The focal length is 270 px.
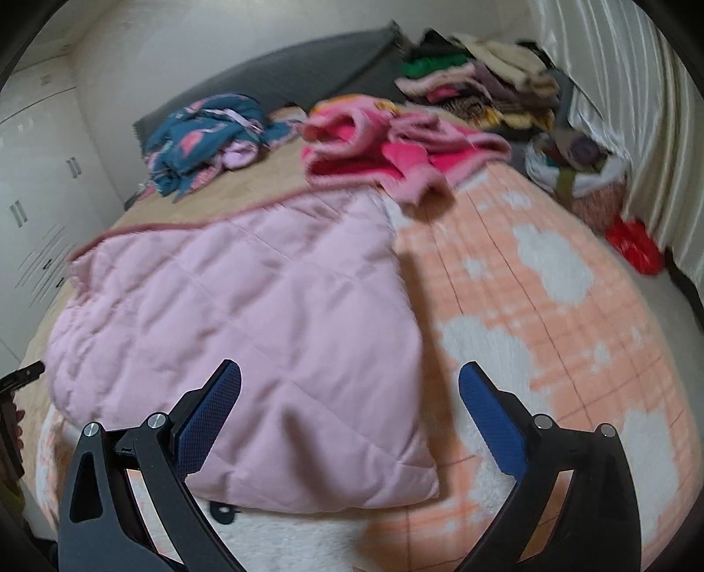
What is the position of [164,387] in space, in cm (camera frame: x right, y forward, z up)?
(-12.8, 14.5, -6.8)

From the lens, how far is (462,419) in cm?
17.3

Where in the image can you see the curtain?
[616,110]

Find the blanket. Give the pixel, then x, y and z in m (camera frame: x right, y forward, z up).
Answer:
[550, 335], at (0.189, 0.201, -0.044)

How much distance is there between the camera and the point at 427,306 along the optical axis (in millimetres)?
265

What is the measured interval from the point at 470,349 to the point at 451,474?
0.111m

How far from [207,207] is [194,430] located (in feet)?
2.575

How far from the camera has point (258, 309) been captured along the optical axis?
0.173 m

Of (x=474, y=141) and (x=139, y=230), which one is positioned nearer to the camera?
(x=139, y=230)

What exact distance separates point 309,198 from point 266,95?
1777mm

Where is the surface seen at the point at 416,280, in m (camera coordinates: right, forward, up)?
(0.074, 0.297, 0.010)

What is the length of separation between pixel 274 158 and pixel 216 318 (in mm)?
912

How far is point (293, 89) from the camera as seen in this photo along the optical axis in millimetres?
1412

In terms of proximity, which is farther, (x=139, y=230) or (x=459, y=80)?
(x=459, y=80)

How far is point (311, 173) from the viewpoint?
58.3 centimetres

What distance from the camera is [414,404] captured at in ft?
0.426

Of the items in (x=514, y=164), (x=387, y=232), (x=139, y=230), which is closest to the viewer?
(x=387, y=232)

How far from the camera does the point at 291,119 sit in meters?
1.368

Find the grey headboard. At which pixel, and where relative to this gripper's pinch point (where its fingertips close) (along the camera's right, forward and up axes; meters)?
(308, 75), offset (-0.277, 1.229, 1.451)

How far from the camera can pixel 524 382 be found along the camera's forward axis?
7.06 inches
